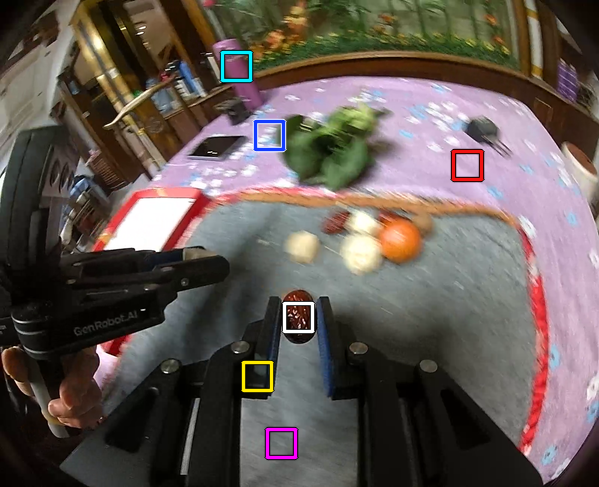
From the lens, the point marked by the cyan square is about forty-four centimetres away.
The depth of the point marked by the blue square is forty centimetres.
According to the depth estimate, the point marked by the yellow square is seven centimetres from the camera.
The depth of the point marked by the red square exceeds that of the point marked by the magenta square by ten centimetres.
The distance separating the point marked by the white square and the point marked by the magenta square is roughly eleven centimetres.
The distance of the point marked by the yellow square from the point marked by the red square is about thirty-one centimetres.
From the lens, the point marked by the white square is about eleven centimetres away.
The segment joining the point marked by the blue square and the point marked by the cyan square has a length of twenty-seven centimetres.
